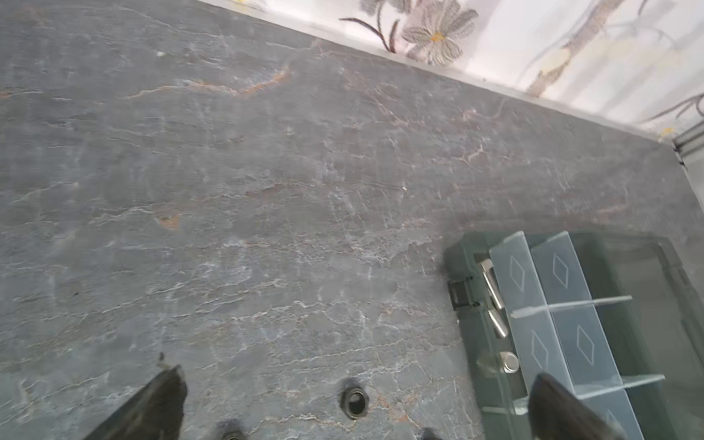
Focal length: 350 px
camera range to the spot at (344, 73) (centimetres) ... 43.0
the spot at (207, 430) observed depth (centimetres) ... 26.0
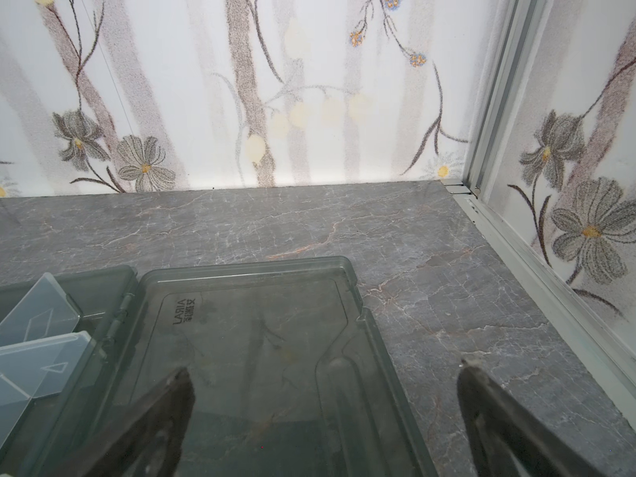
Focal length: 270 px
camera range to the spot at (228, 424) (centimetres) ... 18.9
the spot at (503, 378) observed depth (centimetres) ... 20.1
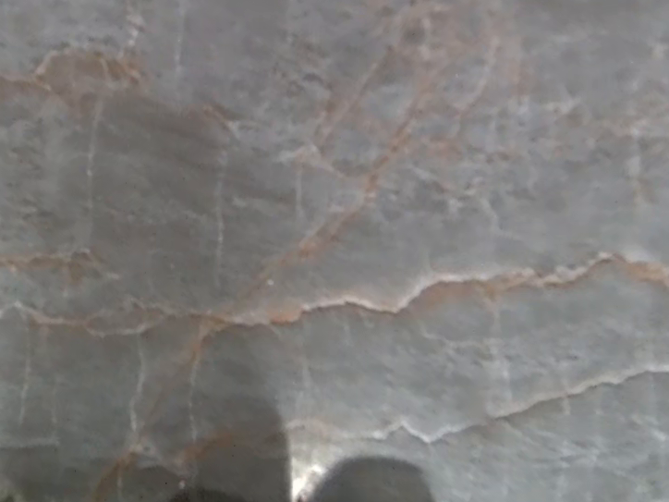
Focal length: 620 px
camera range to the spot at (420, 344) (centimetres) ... 10.3
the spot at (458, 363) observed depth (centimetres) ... 10.5
